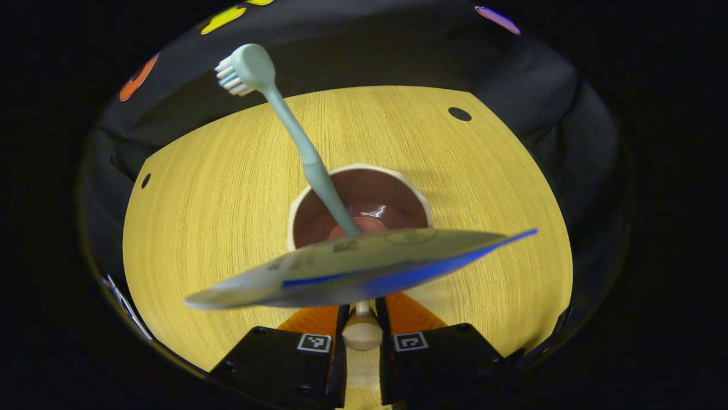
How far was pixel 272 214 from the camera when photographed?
0.253 metres

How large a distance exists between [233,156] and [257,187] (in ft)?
0.408

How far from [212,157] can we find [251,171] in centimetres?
15.1

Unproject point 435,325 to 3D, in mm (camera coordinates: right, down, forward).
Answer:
(35, 65, 66)

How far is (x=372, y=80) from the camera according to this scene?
36.7 cm

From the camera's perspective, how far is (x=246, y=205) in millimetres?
260

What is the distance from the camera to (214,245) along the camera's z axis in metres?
0.232

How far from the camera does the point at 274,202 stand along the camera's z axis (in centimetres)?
26.1

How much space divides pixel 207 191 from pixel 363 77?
45.6cm

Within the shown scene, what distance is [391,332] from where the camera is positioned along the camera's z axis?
0.065 metres

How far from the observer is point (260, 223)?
0.248 m

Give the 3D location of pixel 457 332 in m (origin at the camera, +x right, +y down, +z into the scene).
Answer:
(0.042, 0.063, 0.055)

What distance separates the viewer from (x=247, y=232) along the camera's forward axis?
0.242 m

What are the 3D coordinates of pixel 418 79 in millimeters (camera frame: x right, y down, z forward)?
(133, -352, 343)

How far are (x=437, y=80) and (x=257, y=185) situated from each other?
19.36 inches

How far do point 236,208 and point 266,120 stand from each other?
236 mm

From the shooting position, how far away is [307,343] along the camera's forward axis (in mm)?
54

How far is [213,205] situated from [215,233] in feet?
0.214
